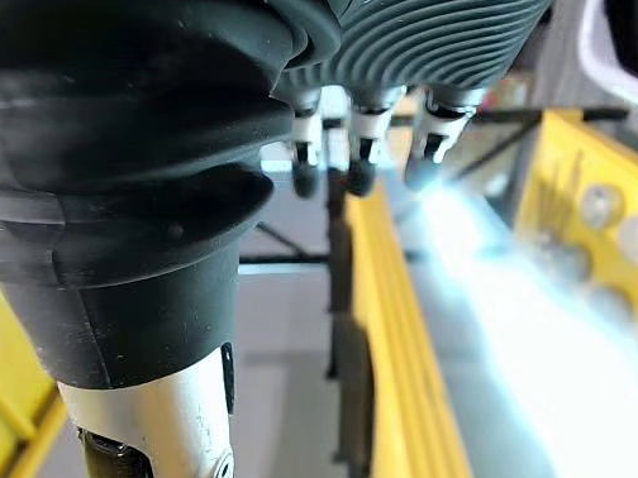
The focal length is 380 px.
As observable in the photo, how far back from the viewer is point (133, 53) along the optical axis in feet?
0.152

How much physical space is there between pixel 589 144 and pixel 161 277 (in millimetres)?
956

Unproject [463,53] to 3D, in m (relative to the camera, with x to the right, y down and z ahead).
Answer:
(0.038, -0.049, 0.100)

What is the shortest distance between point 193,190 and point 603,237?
2.917ft

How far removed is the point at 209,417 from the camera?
81mm

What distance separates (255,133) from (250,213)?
0.046 ft

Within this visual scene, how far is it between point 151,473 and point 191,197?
0.192 ft

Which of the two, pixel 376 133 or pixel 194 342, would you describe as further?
pixel 376 133

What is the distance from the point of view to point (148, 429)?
0.242ft

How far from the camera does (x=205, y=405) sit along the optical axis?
0.079m

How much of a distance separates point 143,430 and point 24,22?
0.229 feet

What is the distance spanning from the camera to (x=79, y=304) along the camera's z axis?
6.0 centimetres

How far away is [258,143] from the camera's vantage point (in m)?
0.065

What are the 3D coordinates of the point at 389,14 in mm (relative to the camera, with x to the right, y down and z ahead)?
(15, -49, 83)

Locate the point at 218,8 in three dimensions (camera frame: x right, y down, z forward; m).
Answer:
(-0.013, -0.031, 0.050)

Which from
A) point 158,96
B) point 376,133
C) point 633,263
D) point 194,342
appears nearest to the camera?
point 158,96

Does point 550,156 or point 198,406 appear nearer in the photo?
point 198,406

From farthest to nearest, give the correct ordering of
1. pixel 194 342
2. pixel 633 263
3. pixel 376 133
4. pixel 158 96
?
pixel 633 263 > pixel 376 133 > pixel 194 342 > pixel 158 96

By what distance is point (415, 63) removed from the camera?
102 mm

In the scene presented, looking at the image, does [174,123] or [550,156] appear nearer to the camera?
[174,123]

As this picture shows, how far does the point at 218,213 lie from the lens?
0.209ft

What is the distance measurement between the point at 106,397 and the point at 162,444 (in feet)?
0.052

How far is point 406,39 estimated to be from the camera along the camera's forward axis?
9.2cm
